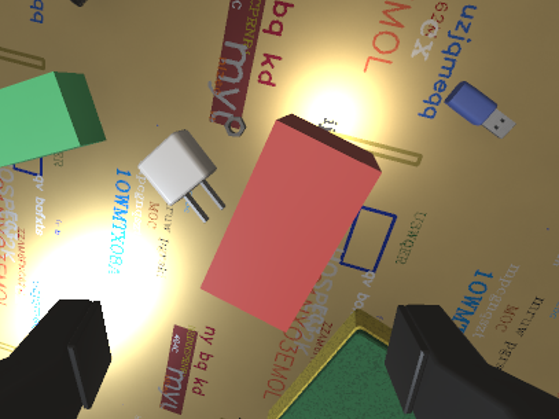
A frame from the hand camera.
Lining my fingers up with the block at (35, 118) takes a sideways move of four inches to the left.
I can touch the plug at (478, 109) with my fingertips by moving four inches to the right, two inches up and four inches forward.
The sideways and vertical offset from the gripper's axis to the nut is zero inches to the left and one inch up.
Measured from the fingertips in the gripper frame, the sponge at (344, 411) lies two inches to the right, five inches down and three inches forward.
With respect to the fingers, the point at (335, 291) is located on the right.
Relative to my fingers, the charger at (180, 171) is on my left.
Compared with the fingertips, the point at (451, 305) sits off to the side by four inches to the right.
The off-center distance of the point at (523, 212) from the gripper centerline is five inches to the right.
